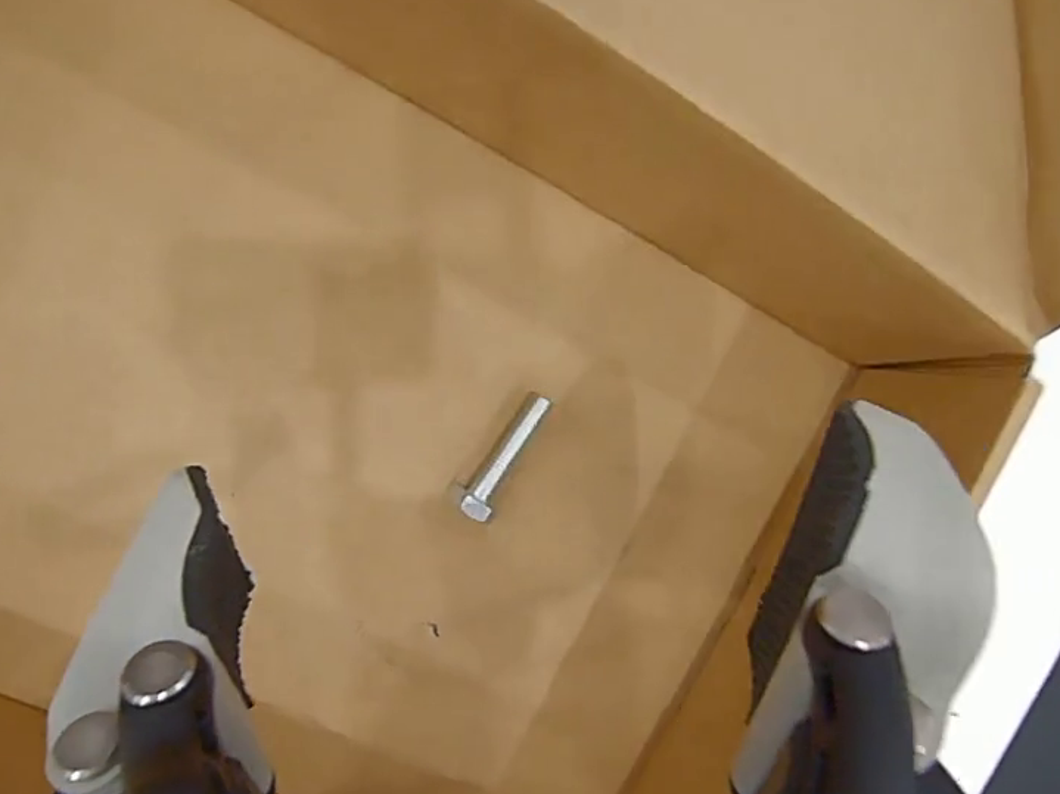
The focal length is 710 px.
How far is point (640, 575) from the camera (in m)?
0.226
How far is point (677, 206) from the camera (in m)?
0.183
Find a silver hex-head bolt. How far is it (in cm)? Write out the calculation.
Pixel: (501, 460)
Opposite edges: (465, 515), (529, 395)
Size in the image = √((529 − 465)² + (515 − 395)²) = 136 px
Actual size ≈ 3.9 cm
Distance = focal length × actual size / size in the image = 710 × 3.9 / 136 = 20.4 cm
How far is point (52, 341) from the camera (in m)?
0.190
